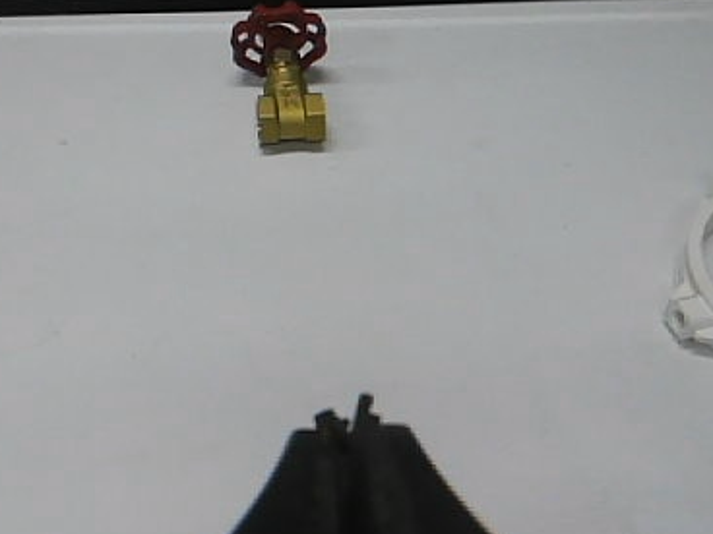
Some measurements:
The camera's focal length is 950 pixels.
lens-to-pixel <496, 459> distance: 0.37m
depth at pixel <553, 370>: 0.40m
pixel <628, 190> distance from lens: 0.49m
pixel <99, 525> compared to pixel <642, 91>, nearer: Pixel <99, 525>
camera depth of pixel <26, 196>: 0.46m
